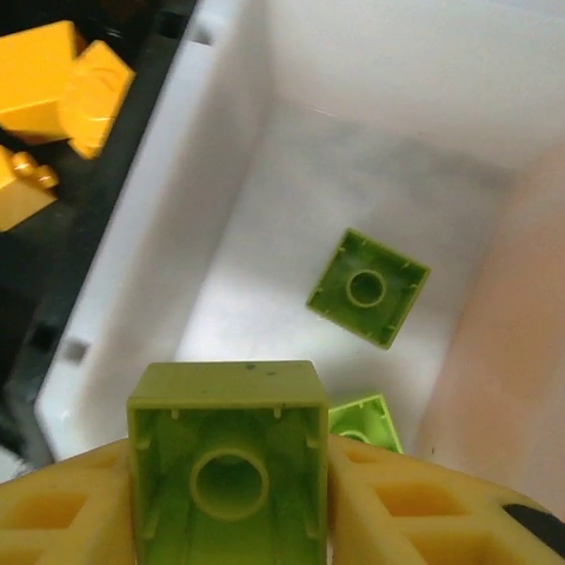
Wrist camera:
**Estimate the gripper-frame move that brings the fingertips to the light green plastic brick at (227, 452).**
0.1 centimetres to the left / 1.6 centimetres up / 1.4 centimetres back.

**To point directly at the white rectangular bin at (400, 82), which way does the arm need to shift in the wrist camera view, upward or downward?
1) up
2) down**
1)

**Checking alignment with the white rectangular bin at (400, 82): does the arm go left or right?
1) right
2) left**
1)

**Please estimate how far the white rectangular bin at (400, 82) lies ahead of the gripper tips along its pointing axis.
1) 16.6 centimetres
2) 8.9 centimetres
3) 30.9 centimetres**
2)

